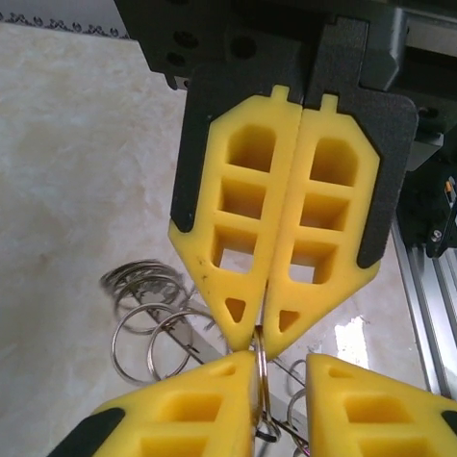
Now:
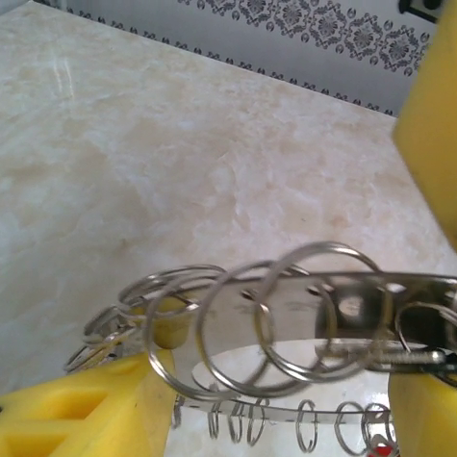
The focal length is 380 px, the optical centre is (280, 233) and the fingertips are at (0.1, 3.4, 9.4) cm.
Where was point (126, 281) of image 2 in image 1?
[54, 293]
